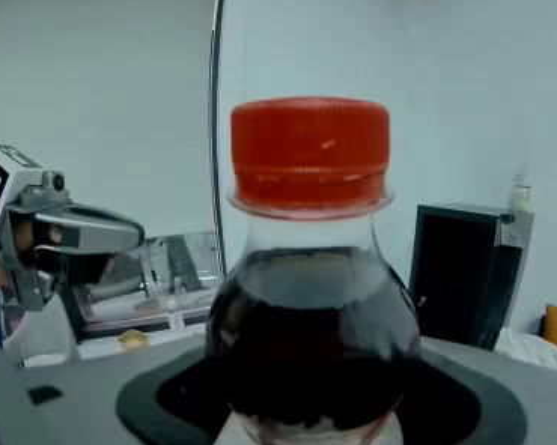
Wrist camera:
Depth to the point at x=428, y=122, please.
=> 102.6 cm
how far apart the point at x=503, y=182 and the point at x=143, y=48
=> 178.1 cm
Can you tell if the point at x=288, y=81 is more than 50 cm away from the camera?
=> yes
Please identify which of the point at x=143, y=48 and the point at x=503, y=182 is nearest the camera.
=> the point at x=503, y=182
